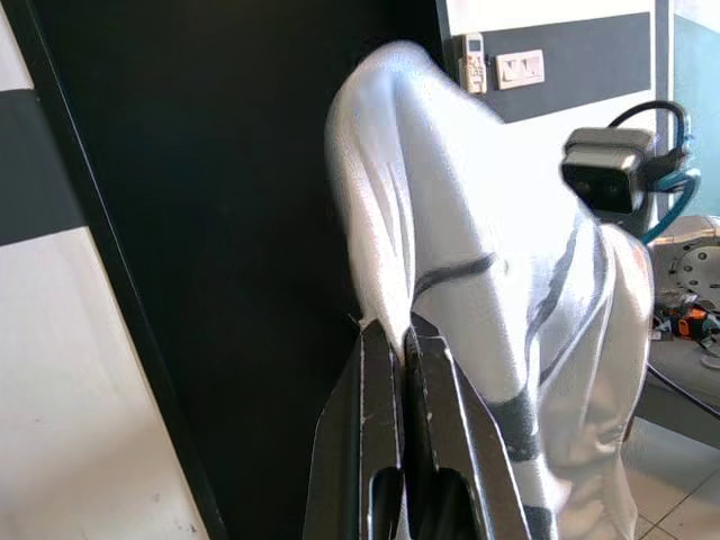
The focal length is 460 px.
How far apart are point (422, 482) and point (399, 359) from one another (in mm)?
22

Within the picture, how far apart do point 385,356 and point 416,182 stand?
46 millimetres

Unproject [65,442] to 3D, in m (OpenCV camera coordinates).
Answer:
(-0.533, 0.320, 0.823)

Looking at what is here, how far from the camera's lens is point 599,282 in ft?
0.542

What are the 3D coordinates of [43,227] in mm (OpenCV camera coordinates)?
(-531, -64, 763)

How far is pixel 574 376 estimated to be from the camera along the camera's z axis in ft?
0.522

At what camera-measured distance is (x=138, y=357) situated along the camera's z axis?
861mm

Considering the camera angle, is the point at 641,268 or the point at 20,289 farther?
the point at 20,289

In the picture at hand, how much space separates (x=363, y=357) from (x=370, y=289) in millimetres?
16

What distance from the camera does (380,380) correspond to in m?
0.079

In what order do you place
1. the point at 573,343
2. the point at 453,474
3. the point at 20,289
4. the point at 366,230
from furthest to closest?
the point at 20,289, the point at 573,343, the point at 366,230, the point at 453,474

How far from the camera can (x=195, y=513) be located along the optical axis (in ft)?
3.097

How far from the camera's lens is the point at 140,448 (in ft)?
2.890

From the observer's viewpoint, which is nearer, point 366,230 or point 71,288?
point 366,230

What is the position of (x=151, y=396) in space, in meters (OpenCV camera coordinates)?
(-0.403, 0.251, 0.877)

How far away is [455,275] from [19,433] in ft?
3.142

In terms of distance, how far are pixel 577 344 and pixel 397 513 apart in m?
0.115

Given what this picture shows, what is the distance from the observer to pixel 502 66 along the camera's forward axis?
45.35 inches

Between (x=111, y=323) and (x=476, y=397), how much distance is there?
35.10 inches

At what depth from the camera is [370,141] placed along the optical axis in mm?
105

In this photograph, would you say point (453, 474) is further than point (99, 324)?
No

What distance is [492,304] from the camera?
110 mm

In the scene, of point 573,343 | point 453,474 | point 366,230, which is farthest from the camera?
point 573,343
